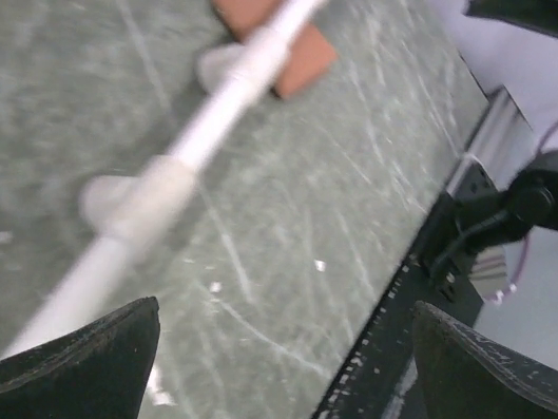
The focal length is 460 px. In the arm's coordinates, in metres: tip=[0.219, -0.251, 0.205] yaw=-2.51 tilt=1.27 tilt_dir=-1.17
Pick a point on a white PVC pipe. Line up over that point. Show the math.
White PVC pipe: at (147, 213)
Spot straight below the gripper: (121, 352)
Error right in the picture ≈ -0.012 m, after correcting for the viewing angle (in raw pixels, the point is right of the landing spot)
Error up in the picture ≈ 0.073 m
Picture right, in the arm's axes = (cos(yaw), sin(yaw)) = (cos(-2.51), sin(-2.51)) = (-0.807, -0.590)
Picture up, in the arm's axes = (-sin(yaw), cos(yaw)) = (0.590, -0.807)
Move = error right × picture right + error up × picture up = -0.012 × (-0.807, -0.590) + 0.073 × (0.590, -0.807) = (0.053, -0.052) m
New position = tip + move = (0.219, -0.251) + (0.053, -0.052) = (0.272, -0.303) m
Length of the move = √(0.053² + (-0.052)²) = 0.074 m
Lined up to begin with (within 0.02 m)? 0.074 ≥ 0.02, so no
